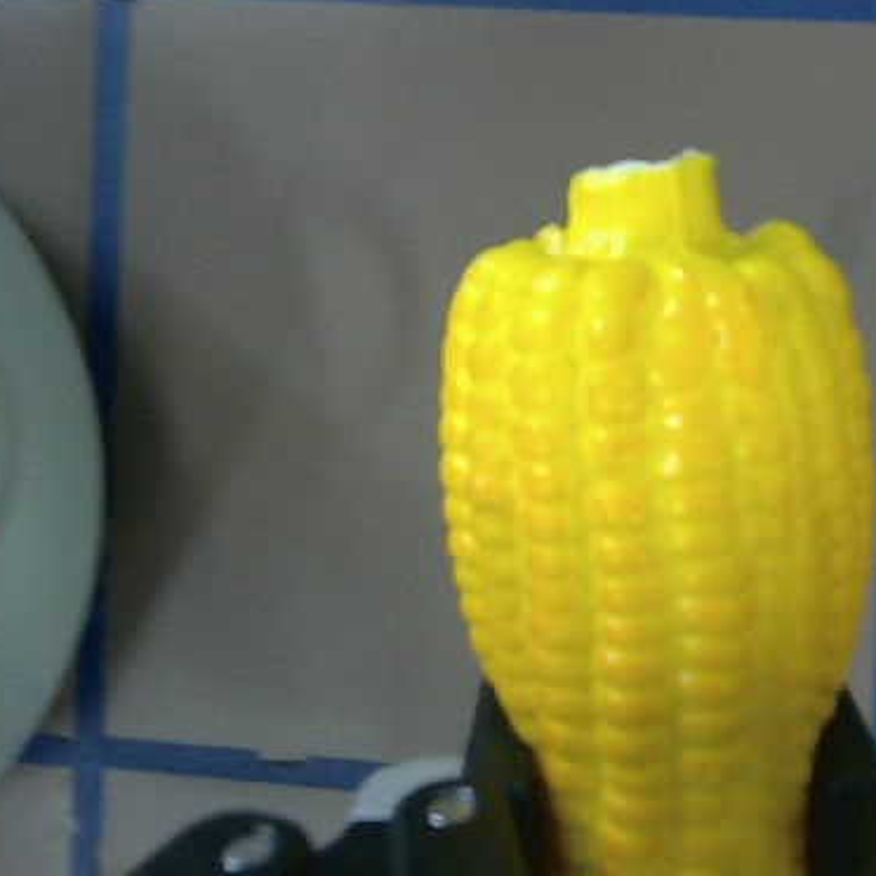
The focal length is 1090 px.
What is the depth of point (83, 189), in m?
0.335
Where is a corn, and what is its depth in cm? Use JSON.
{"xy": [655, 465], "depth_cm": 10.8}
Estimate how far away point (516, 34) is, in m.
0.324
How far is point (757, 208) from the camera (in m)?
0.321
